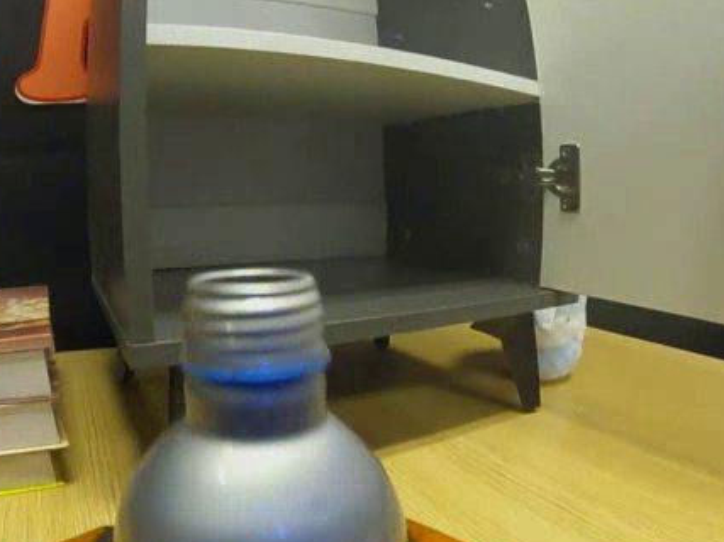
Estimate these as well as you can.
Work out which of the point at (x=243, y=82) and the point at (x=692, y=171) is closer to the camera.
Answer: point at (x=692, y=171)
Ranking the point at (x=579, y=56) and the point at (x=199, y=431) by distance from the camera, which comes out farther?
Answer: point at (x=579, y=56)
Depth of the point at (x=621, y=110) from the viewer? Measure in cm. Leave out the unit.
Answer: 36.7
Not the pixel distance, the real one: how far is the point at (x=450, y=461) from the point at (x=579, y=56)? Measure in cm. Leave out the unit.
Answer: 38.1
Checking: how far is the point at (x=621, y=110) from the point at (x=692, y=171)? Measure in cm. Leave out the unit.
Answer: 8.0
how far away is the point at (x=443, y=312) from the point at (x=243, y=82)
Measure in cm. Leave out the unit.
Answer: 23.9
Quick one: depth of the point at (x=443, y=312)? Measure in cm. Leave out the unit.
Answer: 38.5
